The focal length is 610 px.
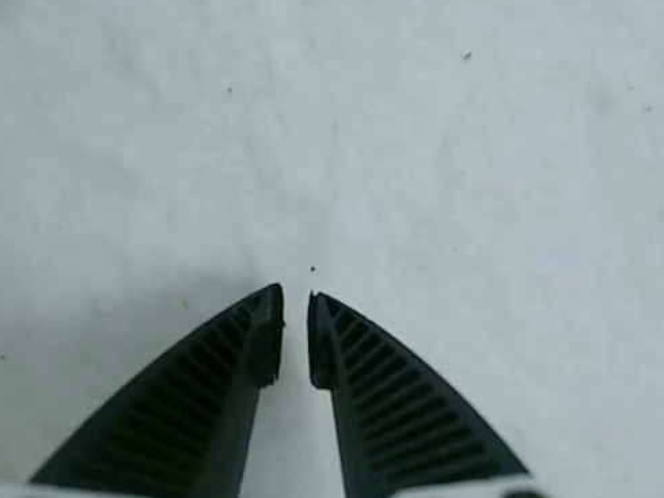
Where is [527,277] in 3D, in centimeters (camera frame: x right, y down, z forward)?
(6.1, 0.9, 19.2)

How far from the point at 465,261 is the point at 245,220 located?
0.225ft

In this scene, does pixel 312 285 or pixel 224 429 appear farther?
pixel 312 285

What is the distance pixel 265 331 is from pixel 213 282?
0.053 m

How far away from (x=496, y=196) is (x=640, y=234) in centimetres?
5.0

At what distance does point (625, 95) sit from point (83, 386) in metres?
0.193

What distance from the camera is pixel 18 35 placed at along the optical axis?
181 millimetres

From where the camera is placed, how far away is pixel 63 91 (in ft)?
0.589

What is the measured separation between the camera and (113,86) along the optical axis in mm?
182

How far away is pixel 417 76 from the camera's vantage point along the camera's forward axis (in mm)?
197

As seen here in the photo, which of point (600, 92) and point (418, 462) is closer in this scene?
point (418, 462)

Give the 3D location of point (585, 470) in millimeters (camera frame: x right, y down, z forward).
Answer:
(76, 66, 183)

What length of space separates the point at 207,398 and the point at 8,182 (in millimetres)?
106

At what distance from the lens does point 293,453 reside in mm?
171

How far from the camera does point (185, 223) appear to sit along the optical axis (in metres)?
0.177

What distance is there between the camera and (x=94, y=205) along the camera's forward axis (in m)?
0.174

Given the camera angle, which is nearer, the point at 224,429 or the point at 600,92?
the point at 224,429

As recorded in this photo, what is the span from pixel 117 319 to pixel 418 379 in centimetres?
9.7

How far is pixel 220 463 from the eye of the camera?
0.318 feet

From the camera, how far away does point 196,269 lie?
0.575ft

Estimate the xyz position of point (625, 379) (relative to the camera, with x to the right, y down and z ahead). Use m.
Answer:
(0.091, 0.040, 0.190)
